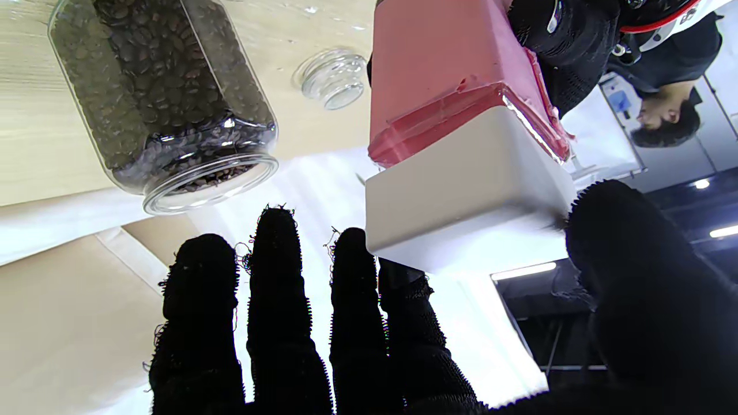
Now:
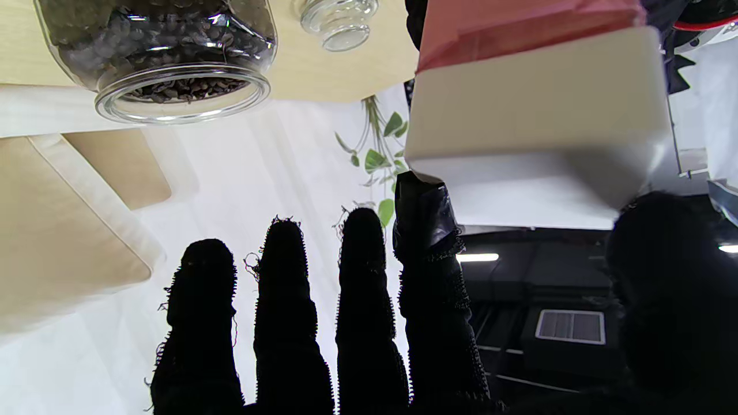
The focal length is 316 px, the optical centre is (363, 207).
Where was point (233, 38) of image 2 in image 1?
[240, 133]
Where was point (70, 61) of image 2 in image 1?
[121, 178]
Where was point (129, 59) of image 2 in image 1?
[164, 168]
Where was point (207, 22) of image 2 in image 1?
[218, 127]
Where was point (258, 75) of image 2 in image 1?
[266, 156]
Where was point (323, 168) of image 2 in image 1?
[349, 210]
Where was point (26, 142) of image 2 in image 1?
[94, 238]
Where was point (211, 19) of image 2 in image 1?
[220, 125]
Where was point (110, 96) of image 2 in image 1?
[154, 199]
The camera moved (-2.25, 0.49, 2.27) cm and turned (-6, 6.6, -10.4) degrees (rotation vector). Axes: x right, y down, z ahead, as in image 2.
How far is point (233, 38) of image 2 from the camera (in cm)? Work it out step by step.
Same point in image 1: (240, 133)
Lens distortion: small
Corrected for the turn = (240, 133) rotated by (6, -6.6, 10.4) degrees = (211, 66)
Parallax in y = 66 - 38 = 28 px
Pixels from centre = 66 - 207 = -141 px
Depth = (focal length * move down - pixels from centre * move ahead) / parallax = (316 * 0.49 - (-141) * 2.27) / 28 = (154.84 - (-320.07)) / 28 = 474.91 / 28 = 17.0 cm
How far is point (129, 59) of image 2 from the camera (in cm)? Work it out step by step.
Same point in image 1: (164, 168)
Lens distortion: small
Corrected for the turn = (164, 168) rotated by (6, -6.6, 10.4) degrees = (118, 86)
Parallax in y = 86 - 59 = 27 px
Pixels from centre = 86 - 207 = -121 px
Depth = (focal length * move down - pixels from centre * move ahead) / parallax = (316 * 0.49 - (-121) * 2.27) / 27 = (154.84 - (-274.67)) / 27 = 429.51 / 27 = 15.9 cm
